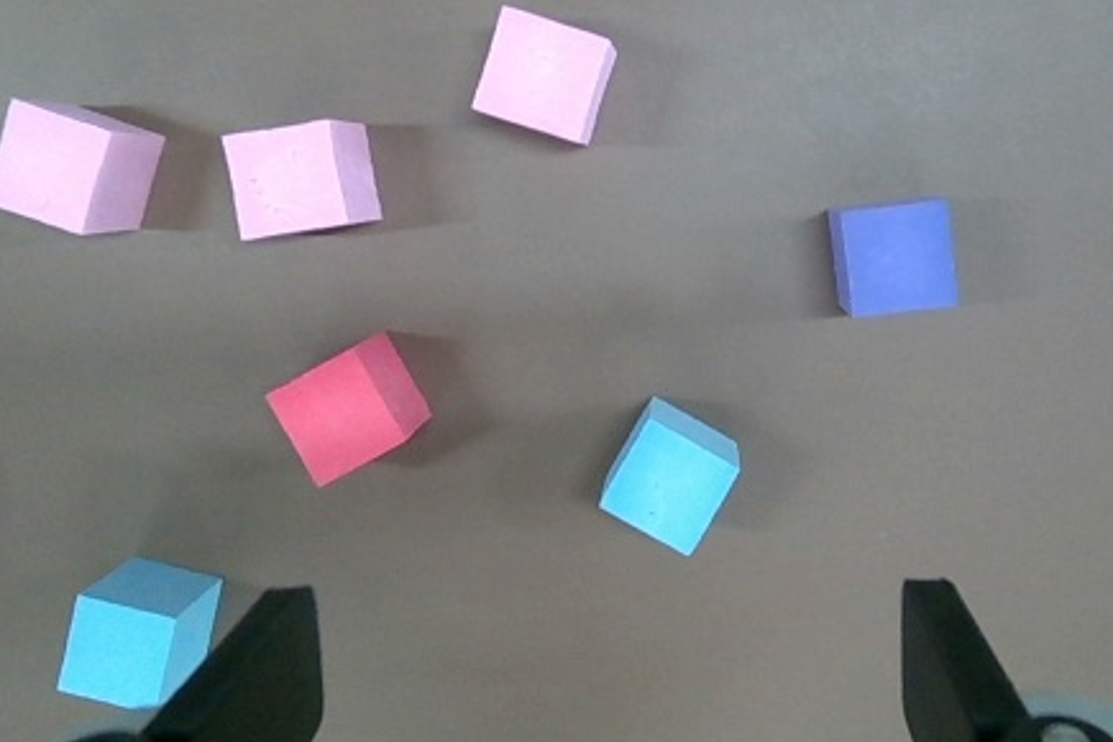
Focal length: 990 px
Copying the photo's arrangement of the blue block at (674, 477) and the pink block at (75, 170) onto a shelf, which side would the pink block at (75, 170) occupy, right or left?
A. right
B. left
B
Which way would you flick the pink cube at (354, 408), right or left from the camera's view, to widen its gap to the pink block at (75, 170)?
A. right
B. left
A
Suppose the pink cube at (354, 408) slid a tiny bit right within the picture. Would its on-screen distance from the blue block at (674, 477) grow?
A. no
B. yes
A
